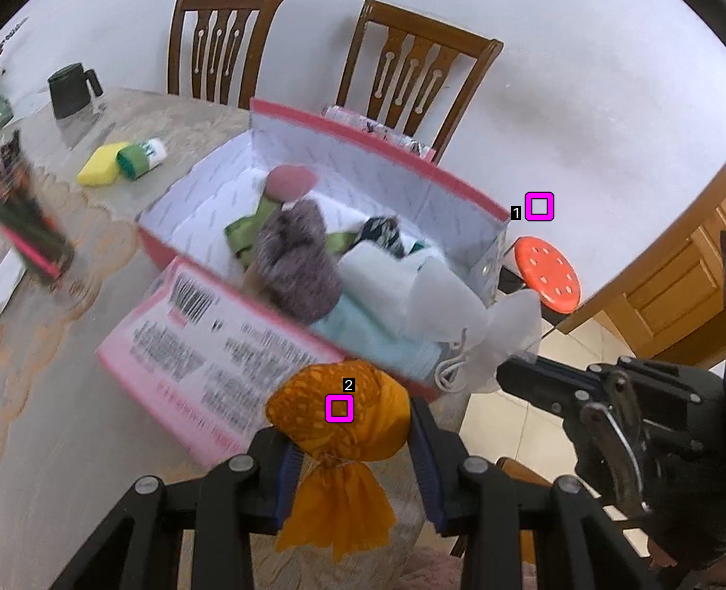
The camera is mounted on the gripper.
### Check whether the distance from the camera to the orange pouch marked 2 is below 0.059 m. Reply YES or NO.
NO

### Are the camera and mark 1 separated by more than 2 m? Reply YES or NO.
NO

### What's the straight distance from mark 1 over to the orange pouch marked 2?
1.201 m

